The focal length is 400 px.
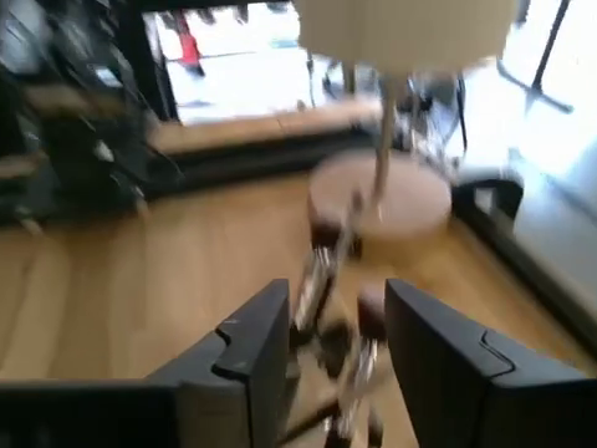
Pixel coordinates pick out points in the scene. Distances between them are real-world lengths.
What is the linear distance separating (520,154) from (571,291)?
2226 mm

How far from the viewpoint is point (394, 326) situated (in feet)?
0.31

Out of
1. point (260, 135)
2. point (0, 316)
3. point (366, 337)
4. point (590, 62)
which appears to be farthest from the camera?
point (590, 62)

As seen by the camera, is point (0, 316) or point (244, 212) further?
point (244, 212)

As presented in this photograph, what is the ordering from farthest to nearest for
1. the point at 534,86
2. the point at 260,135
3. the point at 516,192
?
the point at 534,86 > the point at 260,135 > the point at 516,192

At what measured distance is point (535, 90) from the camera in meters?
2.93

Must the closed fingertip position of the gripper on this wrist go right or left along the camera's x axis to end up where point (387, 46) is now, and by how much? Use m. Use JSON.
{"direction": "right", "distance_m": 0.041}

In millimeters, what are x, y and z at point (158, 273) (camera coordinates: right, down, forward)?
(-124, 43, 358)

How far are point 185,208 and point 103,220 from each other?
83 millimetres

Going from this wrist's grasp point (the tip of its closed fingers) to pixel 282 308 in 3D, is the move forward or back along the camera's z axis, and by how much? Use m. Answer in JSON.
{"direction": "back", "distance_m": 0.022}

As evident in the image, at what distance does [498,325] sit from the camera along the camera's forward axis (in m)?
0.31

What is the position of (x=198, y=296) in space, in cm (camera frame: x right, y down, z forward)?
(-8.3, 6.0, 33.7)

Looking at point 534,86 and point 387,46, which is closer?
point 387,46

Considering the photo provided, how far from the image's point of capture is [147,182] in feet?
1.40

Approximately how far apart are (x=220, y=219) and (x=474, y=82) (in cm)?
321.5

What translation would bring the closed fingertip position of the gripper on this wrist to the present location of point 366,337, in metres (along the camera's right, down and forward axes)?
(0.021, 0.036, 0.087)

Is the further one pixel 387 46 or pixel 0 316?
pixel 0 316

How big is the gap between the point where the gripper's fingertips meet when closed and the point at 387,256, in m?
0.26

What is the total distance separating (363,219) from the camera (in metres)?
0.36

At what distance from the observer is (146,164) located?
44.3 cm

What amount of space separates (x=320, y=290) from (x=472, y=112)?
109.78 inches

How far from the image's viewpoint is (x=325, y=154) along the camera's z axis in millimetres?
482

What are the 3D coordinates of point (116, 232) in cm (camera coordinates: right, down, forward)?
(-18.1, 0.8, 40.2)

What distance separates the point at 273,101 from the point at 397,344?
108.39 inches

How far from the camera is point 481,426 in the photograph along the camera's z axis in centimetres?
6.0

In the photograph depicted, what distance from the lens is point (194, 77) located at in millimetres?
3074

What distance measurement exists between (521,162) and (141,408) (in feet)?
8.20
